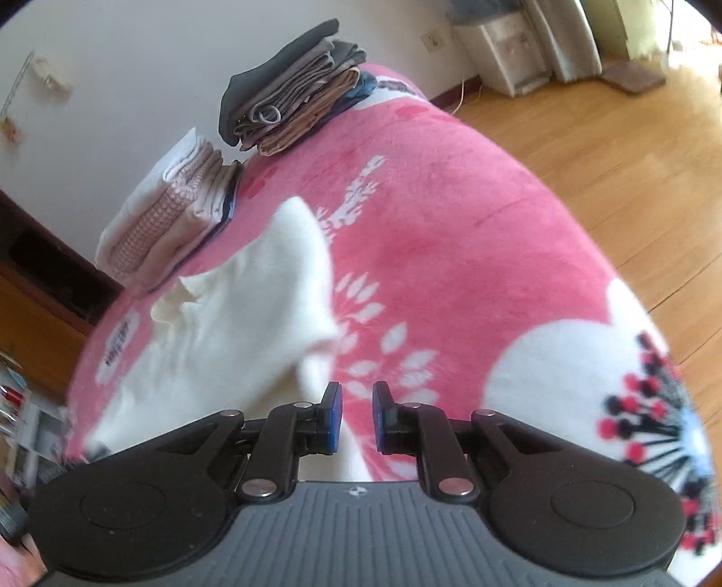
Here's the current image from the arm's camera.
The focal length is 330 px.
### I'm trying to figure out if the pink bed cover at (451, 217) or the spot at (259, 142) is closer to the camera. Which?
The pink bed cover at (451, 217).

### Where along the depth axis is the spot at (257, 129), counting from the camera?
19.2 in.

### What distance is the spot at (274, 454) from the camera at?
2.7 in.

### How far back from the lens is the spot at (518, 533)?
1.6 in.

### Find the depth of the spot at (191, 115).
46.2 in.

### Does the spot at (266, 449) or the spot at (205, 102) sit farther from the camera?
The spot at (205, 102).

